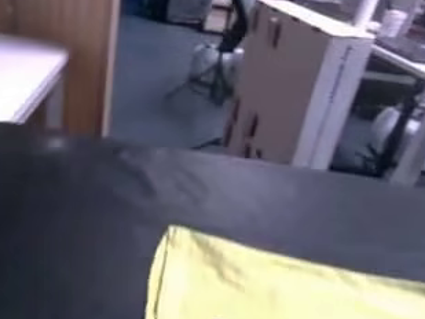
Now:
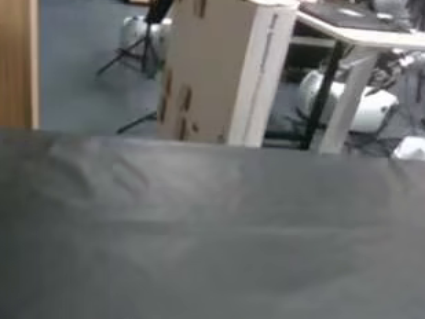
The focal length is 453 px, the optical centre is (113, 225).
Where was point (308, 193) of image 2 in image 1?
[366, 215]
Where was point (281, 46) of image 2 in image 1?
[353, 77]
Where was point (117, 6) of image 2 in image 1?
[191, 34]
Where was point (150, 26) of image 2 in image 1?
[222, 55]
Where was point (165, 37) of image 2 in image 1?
[236, 66]
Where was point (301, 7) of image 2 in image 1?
[378, 41]
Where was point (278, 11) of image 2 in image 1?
[352, 43]
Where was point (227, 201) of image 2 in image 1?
[283, 215]
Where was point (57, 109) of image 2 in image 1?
[123, 129]
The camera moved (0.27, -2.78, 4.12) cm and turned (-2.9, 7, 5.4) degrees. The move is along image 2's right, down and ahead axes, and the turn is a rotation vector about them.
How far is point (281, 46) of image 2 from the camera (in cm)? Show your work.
Same point in image 1: (353, 77)
Lens distortion: small
Without the rotation = (353, 77) rotated by (2.9, -7, -5.4) degrees = (275, 41)
Shift in x = 275 - 281 = -6 px, too small to triangulate
Depth by eye ≈ 115.8 cm
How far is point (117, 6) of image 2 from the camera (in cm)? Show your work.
Same point in image 1: (191, 34)
Lens distortion: small
Without the rotation = (191, 34) rotated by (2.9, -7, -5.4) degrees = (117, 5)
Shift in y = 5 - 6 = -1 px, too small to triangulate
Depth by eye ≈ 536.5 cm
